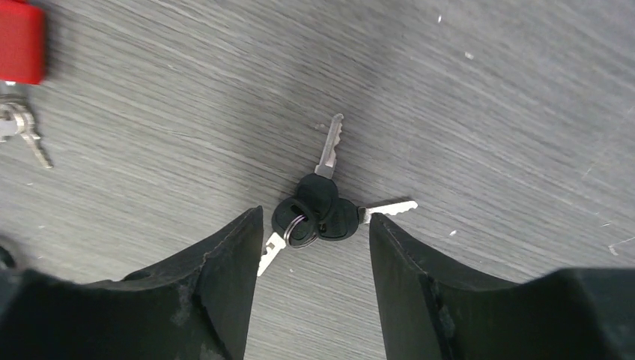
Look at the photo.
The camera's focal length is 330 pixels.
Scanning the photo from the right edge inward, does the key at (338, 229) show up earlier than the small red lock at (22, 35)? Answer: Yes.
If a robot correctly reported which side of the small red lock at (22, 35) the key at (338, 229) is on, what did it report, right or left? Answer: Right.
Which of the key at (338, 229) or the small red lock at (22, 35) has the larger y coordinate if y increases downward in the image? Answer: The key.
